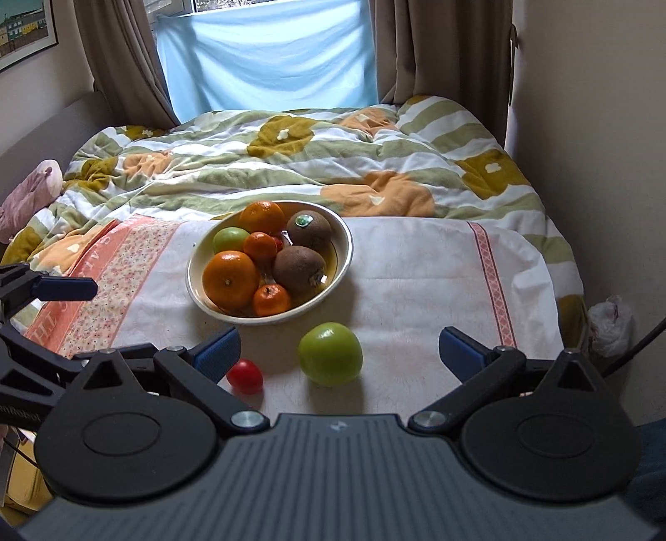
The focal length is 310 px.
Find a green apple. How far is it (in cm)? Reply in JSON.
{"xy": [329, 352], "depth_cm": 24.4}
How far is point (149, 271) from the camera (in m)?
0.393
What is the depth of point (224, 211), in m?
0.813
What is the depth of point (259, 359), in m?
0.290
